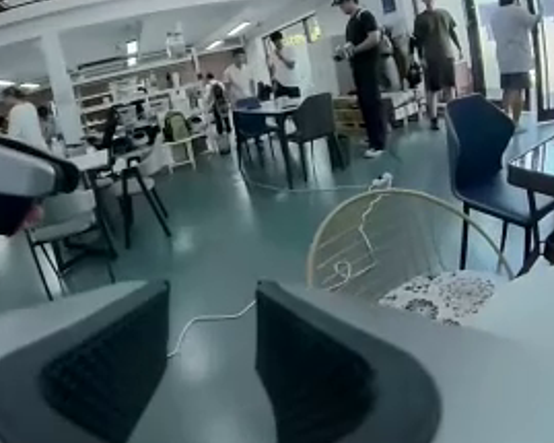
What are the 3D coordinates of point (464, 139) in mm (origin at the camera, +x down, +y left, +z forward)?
(-345, -893, 1373)

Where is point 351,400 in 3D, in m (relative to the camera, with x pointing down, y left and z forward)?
(0.043, -0.018, 0.074)

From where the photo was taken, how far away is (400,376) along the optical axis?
2.66 inches

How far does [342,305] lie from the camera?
91mm

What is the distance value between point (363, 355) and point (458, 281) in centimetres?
86.3

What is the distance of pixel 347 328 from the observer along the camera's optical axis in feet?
0.264

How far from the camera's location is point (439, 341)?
0.246 ft

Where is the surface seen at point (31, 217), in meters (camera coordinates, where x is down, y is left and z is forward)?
(0.007, 0.218, 0.231)

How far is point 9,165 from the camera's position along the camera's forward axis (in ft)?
0.528

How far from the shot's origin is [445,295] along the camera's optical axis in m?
0.785

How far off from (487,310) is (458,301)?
0.073 m

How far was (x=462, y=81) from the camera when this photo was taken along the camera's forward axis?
3.660m

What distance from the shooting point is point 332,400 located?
0.260 ft

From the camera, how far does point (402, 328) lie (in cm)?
8.0

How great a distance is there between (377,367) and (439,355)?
0.59 inches
